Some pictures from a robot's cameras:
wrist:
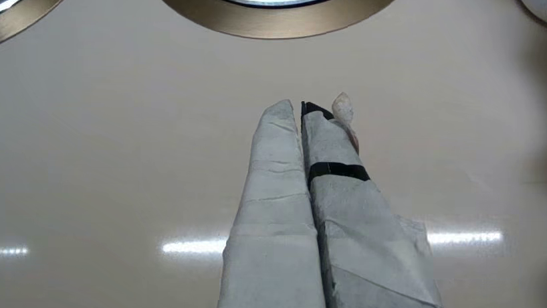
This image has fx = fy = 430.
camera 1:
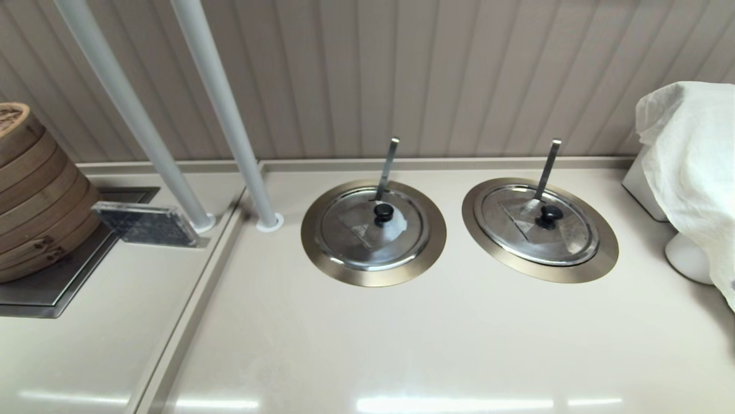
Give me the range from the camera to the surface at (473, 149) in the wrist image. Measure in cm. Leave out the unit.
33.4
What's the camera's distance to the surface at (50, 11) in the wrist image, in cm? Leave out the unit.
39.6
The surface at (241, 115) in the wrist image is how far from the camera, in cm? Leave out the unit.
34.4
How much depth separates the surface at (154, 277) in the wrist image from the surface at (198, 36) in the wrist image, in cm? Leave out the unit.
8.0
